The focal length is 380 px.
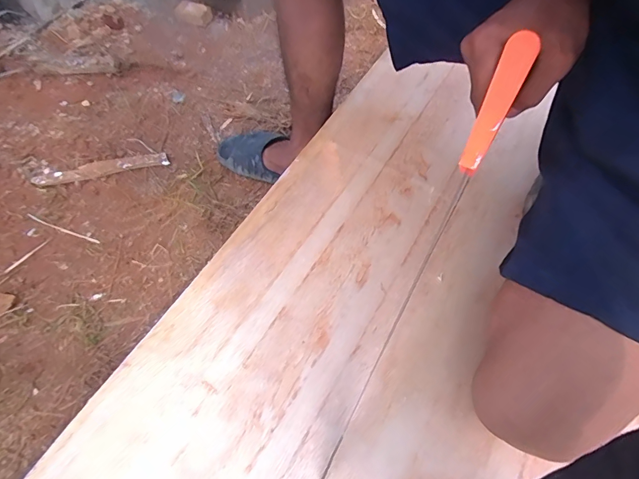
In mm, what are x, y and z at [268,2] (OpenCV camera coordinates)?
(-157, -732, 1184)

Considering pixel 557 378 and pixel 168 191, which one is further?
pixel 168 191

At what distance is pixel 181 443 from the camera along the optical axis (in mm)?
382

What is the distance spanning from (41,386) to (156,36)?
102.8 cm

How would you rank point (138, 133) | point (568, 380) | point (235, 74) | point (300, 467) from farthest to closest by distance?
point (235, 74) → point (138, 133) → point (300, 467) → point (568, 380)

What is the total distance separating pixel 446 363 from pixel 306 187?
1.002ft

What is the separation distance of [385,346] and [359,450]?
112 millimetres

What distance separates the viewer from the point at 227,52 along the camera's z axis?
43.74 inches

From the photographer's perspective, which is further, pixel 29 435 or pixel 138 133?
pixel 138 133

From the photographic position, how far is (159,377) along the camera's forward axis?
415 mm

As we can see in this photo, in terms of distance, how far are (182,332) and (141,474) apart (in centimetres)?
14.0

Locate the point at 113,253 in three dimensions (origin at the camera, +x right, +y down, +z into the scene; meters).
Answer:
(-0.392, 0.027, 0.726)

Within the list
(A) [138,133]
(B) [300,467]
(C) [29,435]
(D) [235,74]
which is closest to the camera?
(B) [300,467]

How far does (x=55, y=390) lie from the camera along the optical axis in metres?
0.581

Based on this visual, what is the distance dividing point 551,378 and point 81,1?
1.552m

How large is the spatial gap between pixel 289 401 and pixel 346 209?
0.892ft

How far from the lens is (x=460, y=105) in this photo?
2.200 feet

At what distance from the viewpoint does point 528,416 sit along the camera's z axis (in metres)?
0.316

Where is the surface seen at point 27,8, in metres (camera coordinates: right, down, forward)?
(-0.861, -0.682, 1.129)

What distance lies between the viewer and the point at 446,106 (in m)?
0.671

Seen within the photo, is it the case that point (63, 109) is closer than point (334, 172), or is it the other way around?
point (334, 172)

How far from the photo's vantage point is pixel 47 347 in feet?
2.028

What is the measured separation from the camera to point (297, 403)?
1.331 ft
